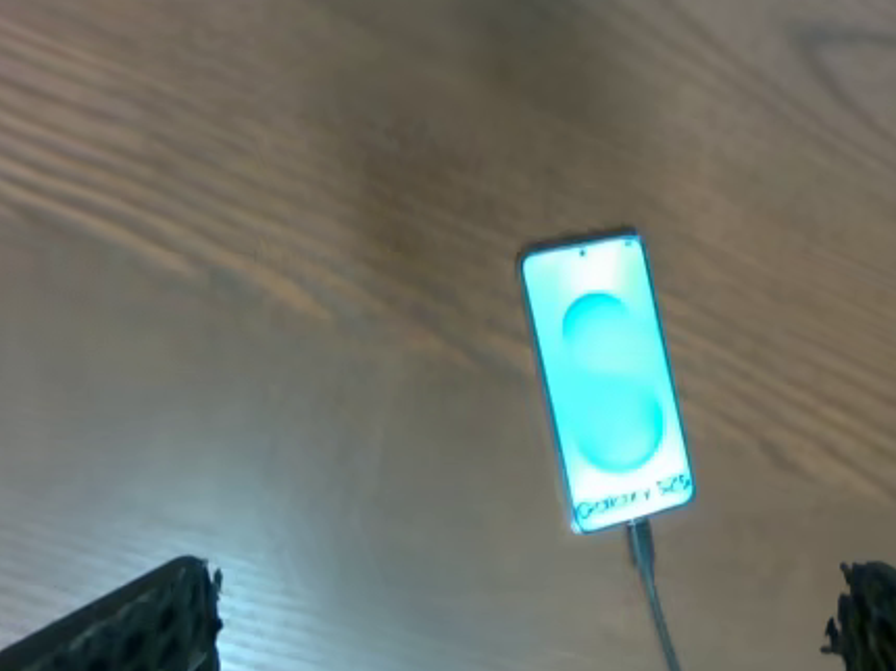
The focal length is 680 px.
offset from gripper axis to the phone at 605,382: Right by 0.041 metres and down by 0.092 metres
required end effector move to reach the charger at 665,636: Right by 0.075 metres, down by 0.219 metres and forward by 0.189 metres
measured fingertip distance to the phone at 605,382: 0.259 metres
